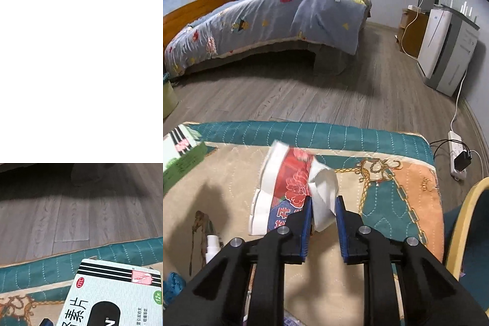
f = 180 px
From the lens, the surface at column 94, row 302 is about 4.6 inches away.
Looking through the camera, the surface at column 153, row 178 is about 33.7 inches away.
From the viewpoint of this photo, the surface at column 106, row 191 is 30.5 inches away.
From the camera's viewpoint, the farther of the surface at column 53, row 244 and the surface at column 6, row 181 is the surface at column 6, row 181.
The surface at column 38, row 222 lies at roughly 26.2 inches from the camera.
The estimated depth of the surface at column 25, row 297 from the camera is 8.2 inches.
